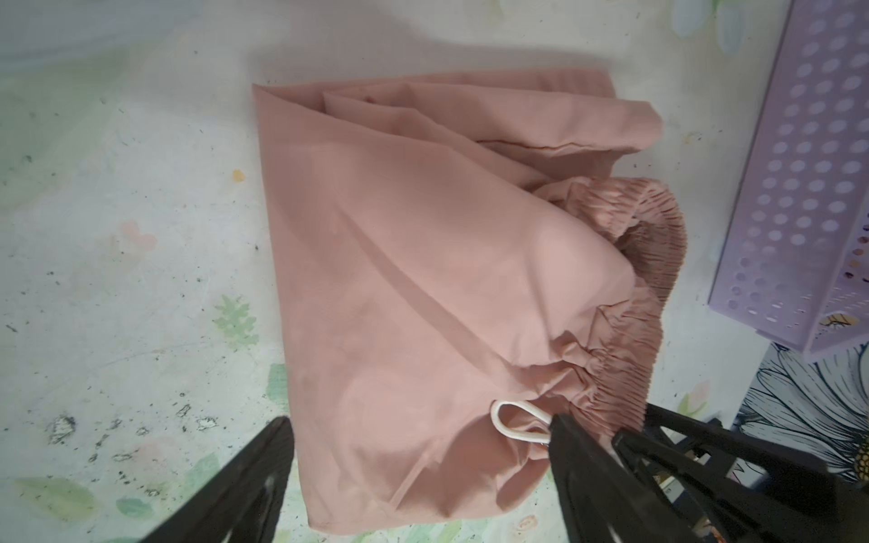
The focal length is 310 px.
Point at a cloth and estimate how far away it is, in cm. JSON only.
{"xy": [478, 268], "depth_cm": 14.5}
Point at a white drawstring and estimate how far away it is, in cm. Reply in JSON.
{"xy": [526, 436], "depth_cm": 21.1}
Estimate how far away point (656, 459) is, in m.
0.167
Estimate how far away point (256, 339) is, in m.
0.195
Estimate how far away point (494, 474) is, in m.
0.198
